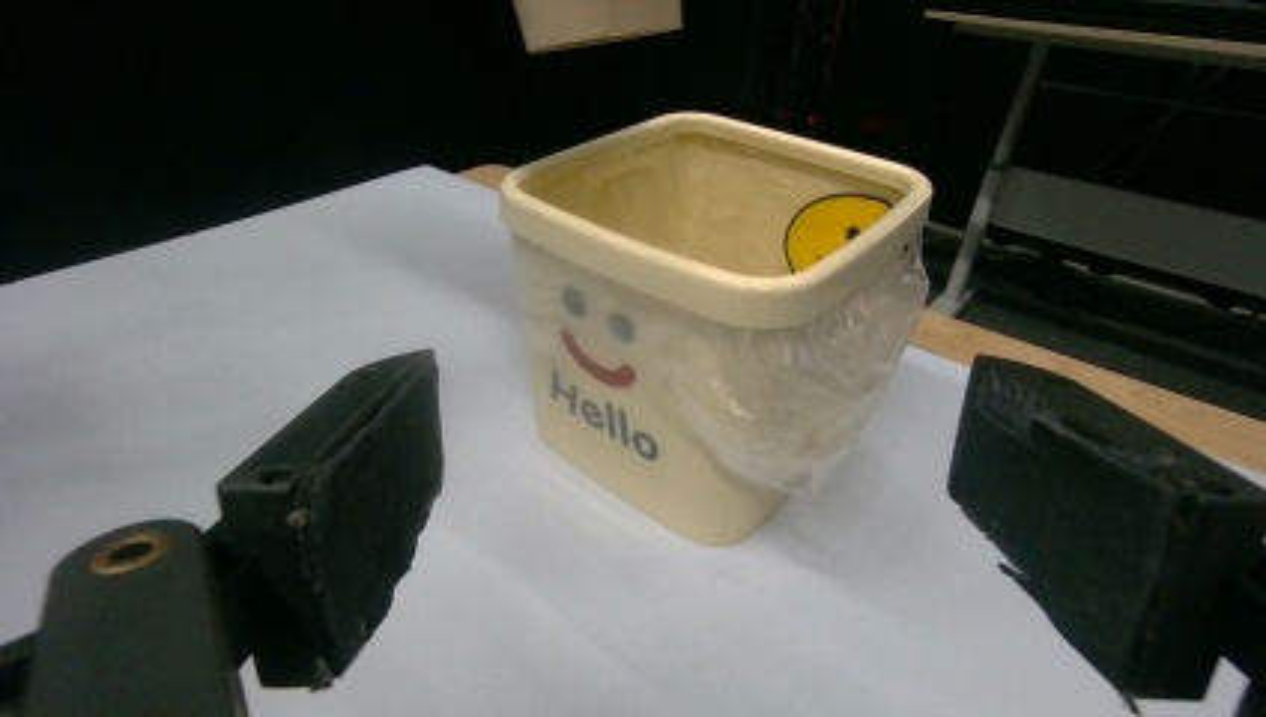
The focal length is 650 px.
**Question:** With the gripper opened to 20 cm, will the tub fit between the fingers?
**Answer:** Yes.

